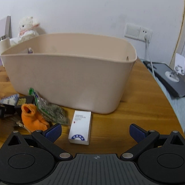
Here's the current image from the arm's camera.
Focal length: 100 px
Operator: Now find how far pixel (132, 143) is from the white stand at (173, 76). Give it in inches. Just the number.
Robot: 20.7
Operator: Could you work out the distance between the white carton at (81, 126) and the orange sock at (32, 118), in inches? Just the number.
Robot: 3.2
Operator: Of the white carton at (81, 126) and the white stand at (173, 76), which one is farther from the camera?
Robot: white stand
